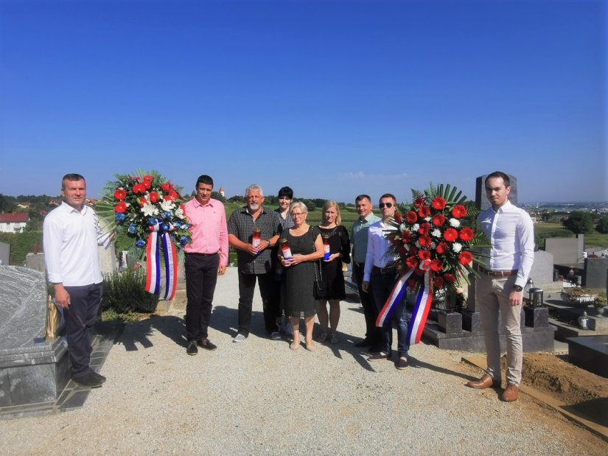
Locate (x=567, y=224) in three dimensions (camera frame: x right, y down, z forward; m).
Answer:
(11.34, -0.16, 17.83)

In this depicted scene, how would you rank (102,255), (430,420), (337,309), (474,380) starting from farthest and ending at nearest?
(102,255) > (337,309) > (474,380) > (430,420)

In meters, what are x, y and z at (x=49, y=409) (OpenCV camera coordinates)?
(-2.27, 1.62, 3.69)

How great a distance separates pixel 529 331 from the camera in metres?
5.67

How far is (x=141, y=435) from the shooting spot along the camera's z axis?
3326mm

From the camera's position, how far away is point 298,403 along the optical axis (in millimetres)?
3873

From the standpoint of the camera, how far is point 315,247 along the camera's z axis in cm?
519

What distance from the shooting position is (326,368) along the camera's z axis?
15.4ft

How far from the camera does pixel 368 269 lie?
4.92 metres

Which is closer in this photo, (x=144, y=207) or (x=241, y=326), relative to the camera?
(x=144, y=207)

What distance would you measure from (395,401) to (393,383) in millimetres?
414

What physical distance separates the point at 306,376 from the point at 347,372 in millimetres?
460

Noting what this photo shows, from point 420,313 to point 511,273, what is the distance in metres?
0.97

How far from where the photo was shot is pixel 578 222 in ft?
56.6

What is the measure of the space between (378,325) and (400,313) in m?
0.32

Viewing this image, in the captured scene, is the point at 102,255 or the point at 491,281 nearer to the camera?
the point at 491,281

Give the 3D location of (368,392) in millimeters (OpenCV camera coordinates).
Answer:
(638, 1618, 4082)

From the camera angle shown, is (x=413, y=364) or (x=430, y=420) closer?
(x=430, y=420)

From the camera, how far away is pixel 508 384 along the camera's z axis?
3.95m

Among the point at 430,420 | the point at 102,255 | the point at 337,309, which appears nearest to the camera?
the point at 430,420

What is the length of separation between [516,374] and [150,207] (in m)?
4.21

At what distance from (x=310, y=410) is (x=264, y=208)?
2978 millimetres

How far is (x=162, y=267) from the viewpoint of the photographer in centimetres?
499
